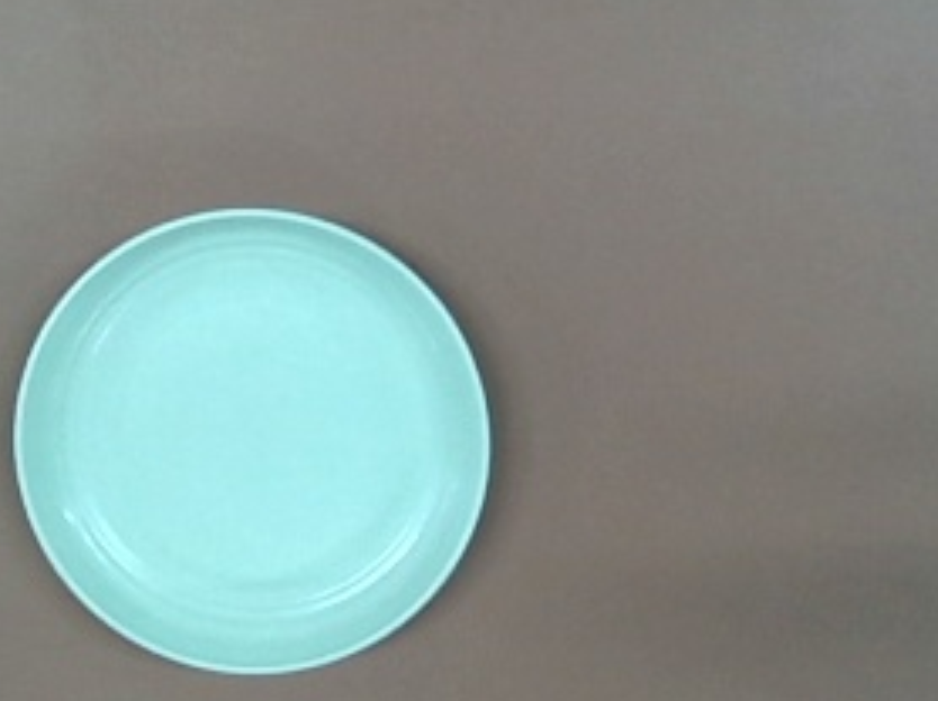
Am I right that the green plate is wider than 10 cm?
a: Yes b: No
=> a: Yes
